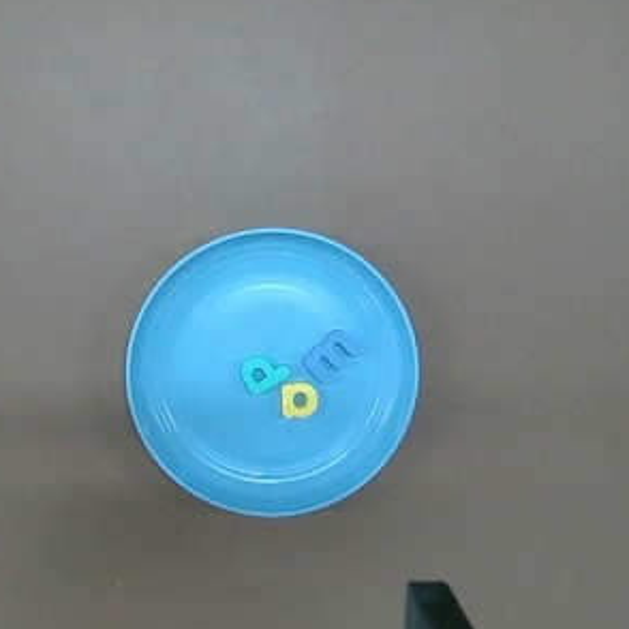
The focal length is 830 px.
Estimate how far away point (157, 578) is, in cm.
59.4
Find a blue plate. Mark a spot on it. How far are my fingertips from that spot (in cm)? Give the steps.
Where the fingertips would meet: at (164, 601), depth ≈ 16.4 cm
Blue plate: at (274, 351), depth ≈ 57.6 cm
Forward = object depth - fingertip depth = 57.6 - 16.4 = 41.2 cm
Right of the fingertips ≈ 5.1 cm
Down from the fingertips ≈ -1.8 cm
Straight-line distance = sqrt(forward^2 + right^2 + down^2) = sqrt(41.2^2 + 5.1^2 + (-1.8)^2) = 41.6 cm
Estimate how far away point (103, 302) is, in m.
0.578
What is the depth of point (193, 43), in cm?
56.5
